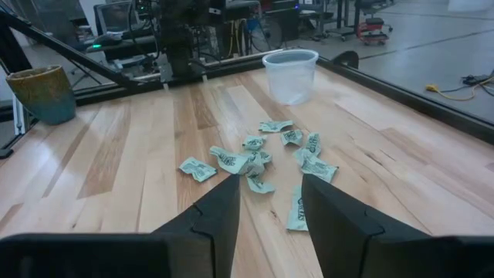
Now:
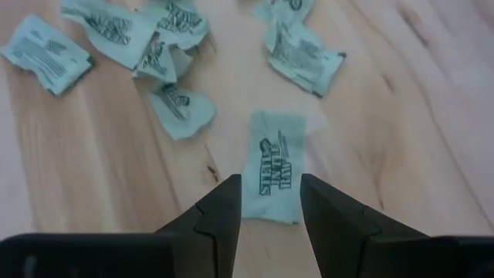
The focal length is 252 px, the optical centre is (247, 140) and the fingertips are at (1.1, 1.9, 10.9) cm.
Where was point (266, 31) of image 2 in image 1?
[299, 160]
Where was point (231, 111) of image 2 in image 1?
[283, 189]
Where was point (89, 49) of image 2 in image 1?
[216, 167]
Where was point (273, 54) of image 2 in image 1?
[302, 167]
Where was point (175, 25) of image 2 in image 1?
[256, 158]
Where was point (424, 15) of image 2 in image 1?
[378, 154]
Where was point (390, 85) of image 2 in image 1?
[365, 179]
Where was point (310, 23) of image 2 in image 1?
[320, 157]
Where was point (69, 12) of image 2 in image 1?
[213, 152]
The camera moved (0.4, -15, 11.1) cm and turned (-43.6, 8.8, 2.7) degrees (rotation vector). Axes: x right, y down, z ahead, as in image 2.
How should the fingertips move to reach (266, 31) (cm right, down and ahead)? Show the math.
Same point in image 1: (299, 160)
Lens distortion: small
With the camera's turn undone = (299, 160) rotated by (43.6, -8.8, -2.7) degrees = (262, -65)
Parallax in y = -65 - 31 = -96 px
Pixels from centre = -65 - 140 = -205 px
Depth = (focal length * move down - pixels from centre * move ahead) / parallax = (252 * (-15) - (-205) * 11.1) / (-96) = (-3780 - (-2275.5)) / (-96) = -1504.5 / (-96) = 15.7 cm
Right of the camera = (x - centre x) * depth / focal length = (266 - 247) * 15.7 / 252 = 1.2 cm
Down from the camera = (y - centre y) * depth / focal length = (31 - 140) * 15.7 / 252 = -6.8 cm
Offset = (right, down, depth) - fingertips = (1.2, -6.8, 15.7) - (1.1, 1.9, 10.9) = (0.1, -8.7, 4.8) cm
Between the fingers? no
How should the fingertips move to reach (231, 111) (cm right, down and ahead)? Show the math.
Same point in image 1: (283, 189)
Lens distortion: small
With the camera's turn undone = (283, 189) rotated by (43.6, -8.8, -2.7) degrees = (242, -22)
Parallax in y = -22 - 111 = -133 px
Pixels from centre = -22 - 140 = -162 px
Depth = (focal length * move down - pixels from centre * move ahead) / parallax = (252 * (-15) - (-162) * 11.1) / (-133) = (-3780 - (-1798.2)) / (-133) = -1981.8 / (-133) = 14.9 cm
Right of the camera = (x - centre x) * depth / focal length = (231 - 247) * 14.9 / 252 = -0.9 cm
Down from the camera = (y - centre y) * depth / focal length = (111 - 140) * 14.9 / 252 = -1.7 cm
Offset = (right, down, depth) - fingertips = (-0.9, -1.7, 14.9) - (1.1, 1.9, 10.9) = (-2.0, -3.6, 4.0) cm
Between the fingers? no
